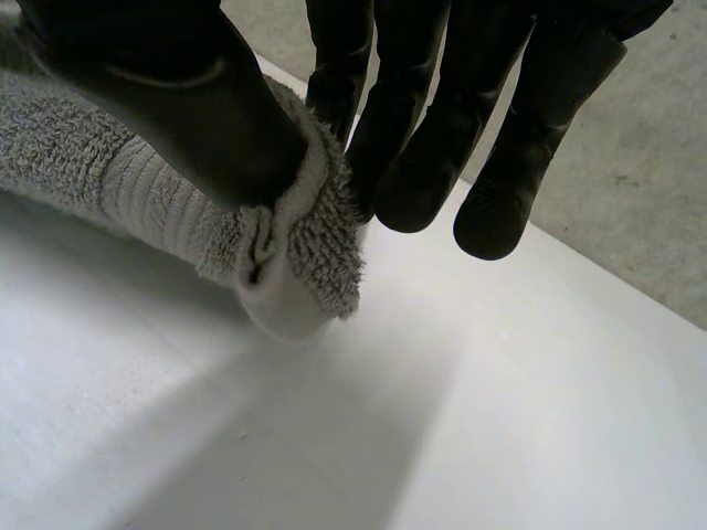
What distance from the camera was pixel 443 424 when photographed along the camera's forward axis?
0.686 ft

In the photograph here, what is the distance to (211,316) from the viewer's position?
19.8 cm

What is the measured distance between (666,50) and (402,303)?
47.8 centimetres

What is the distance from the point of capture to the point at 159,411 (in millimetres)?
152

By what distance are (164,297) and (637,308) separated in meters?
0.518

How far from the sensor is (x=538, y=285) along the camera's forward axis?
412mm

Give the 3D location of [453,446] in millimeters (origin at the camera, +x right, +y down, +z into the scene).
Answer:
(48, 86, 201)

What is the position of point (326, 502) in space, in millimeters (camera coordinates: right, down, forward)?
(-8, 85, 153)

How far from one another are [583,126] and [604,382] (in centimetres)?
37.4

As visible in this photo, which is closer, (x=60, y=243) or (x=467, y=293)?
(x=60, y=243)

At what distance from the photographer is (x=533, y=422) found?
0.241 m

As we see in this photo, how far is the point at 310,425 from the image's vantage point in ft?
0.576

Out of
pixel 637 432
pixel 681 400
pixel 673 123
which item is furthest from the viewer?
pixel 673 123

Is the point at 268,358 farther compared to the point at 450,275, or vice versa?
the point at 450,275

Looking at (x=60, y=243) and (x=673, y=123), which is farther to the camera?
(x=673, y=123)

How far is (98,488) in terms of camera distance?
0.126m

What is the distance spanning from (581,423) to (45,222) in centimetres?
30.8

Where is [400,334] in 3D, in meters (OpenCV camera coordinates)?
(0.029, 0.042, 0.252)

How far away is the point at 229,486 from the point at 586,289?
44.1 centimetres

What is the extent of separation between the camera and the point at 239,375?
0.588 ft

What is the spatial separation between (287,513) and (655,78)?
0.604 meters

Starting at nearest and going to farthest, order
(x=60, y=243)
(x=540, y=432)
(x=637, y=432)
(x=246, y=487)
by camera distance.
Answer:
(x=246, y=487) → (x=60, y=243) → (x=540, y=432) → (x=637, y=432)

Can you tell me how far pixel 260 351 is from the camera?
0.195 meters
